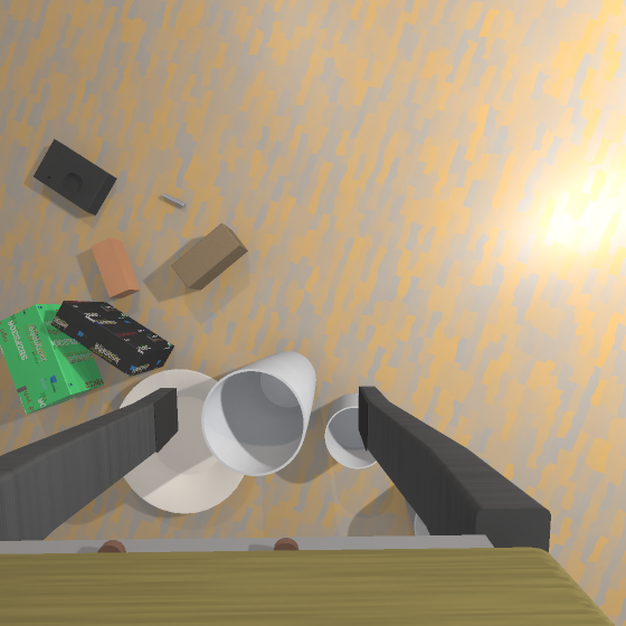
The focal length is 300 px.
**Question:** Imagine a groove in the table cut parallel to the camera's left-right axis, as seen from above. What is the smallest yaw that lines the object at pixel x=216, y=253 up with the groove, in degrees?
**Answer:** around 38°

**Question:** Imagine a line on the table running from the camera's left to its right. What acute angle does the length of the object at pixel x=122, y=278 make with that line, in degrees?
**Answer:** around 69°

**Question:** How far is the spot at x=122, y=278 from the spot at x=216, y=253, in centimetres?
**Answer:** around 13 cm

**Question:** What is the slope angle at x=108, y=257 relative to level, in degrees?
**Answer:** around 0°

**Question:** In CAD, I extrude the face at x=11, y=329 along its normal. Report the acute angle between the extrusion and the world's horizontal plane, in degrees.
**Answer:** around 90°

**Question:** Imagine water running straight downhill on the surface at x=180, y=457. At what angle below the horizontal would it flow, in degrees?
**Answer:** around 0°

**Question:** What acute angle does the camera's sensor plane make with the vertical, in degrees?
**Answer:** around 84°

